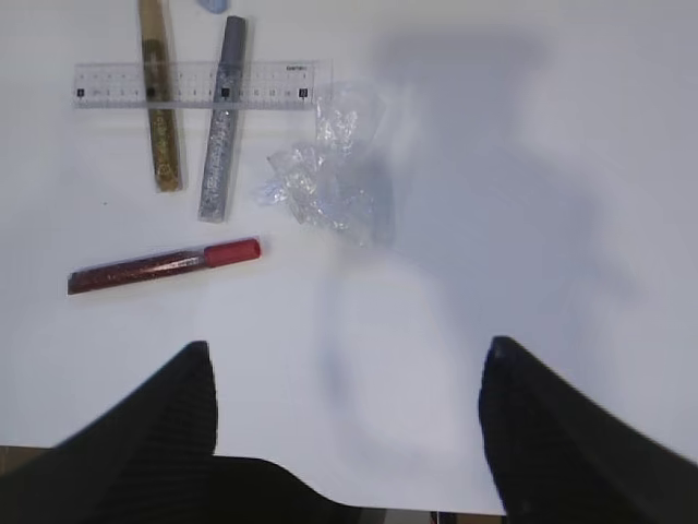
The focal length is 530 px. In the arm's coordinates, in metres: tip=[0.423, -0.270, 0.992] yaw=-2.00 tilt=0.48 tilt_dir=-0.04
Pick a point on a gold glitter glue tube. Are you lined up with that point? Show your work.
Gold glitter glue tube: pixel (154, 43)
Where the gripper would land: (405, 287)
Error right in the picture ~ -0.163 m
Error up in the picture ~ 0.159 m
Picture right, in the arm's axes = (cos(yaw), sin(yaw)) = (cos(-2.00), sin(-2.00)) = (-0.416, -0.909)
Picture up, in the arm's axes = (-sin(yaw), cos(yaw)) = (0.909, -0.416)
Move = error right * picture right + error up * picture up = -0.163 * (-0.416, -0.909) + 0.159 * (0.909, -0.416) = (0.212, 0.082) m
Target = tip + move = (0.423, -0.270) + (0.212, 0.082) = (0.635, -0.188) m
Length of the move = sqrt(0.212**2 + 0.082**2) = 0.227 m
Lined up (within 0.02 m)? 0.227 >= 0.02, so no
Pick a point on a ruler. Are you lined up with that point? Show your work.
Ruler: pixel (277, 86)
Where the gripper would land: (405, 287)
Error right in the picture ~ -0.080 m
Error up in the picture ~ 0.126 m
Picture right, in the arm's axes = (cos(yaw), sin(yaw)) = (cos(-2.00), sin(-2.00)) = (-0.416, -0.909)
Picture up, in the arm's axes = (-sin(yaw), cos(yaw)) = (0.909, -0.416)
Move = error right * picture right + error up * picture up = -0.080 * (-0.416, -0.909) + 0.126 * (0.909, -0.416) = (0.148, 0.020) m
Target = tip + move = (0.423, -0.270) + (0.148, 0.020) = (0.571, -0.250) m
Length of the move = sqrt(0.148**2 + 0.020**2) = 0.149 m
Lined up (within 0.02 m)? 0.149 >= 0.02, so no
